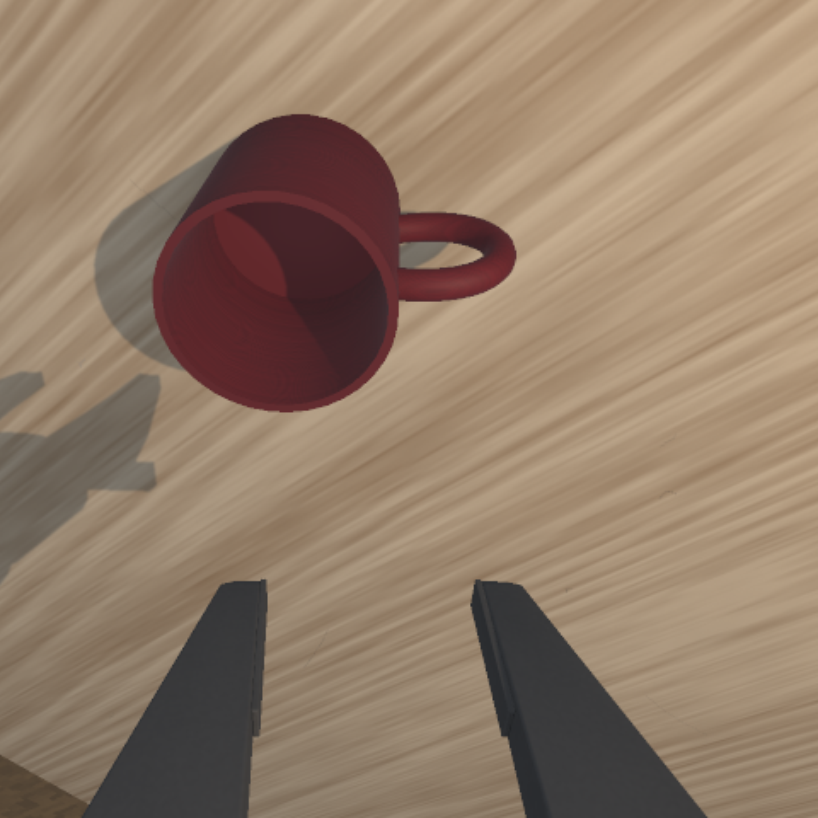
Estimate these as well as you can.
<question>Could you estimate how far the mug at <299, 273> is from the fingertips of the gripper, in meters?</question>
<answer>I estimate 0.195m.</answer>
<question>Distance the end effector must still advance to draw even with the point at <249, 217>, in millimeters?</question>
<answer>Approx. 193mm.</answer>
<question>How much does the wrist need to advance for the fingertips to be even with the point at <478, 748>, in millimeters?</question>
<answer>The point at <478, 748> is 199mm ahead.</answer>
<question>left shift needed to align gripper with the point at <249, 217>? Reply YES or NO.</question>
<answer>YES</answer>
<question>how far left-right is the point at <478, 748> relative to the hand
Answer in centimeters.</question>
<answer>Roughly 10.1cm right for the point at <478, 748>.</answer>
